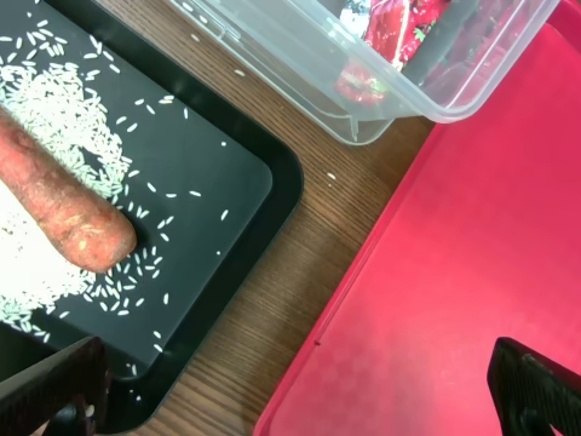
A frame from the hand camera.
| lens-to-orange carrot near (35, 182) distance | 198 millimetres |
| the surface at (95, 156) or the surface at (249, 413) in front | the surface at (95, 156) |
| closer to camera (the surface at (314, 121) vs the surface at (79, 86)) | the surface at (79, 86) |
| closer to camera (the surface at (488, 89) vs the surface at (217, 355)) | the surface at (488, 89) |
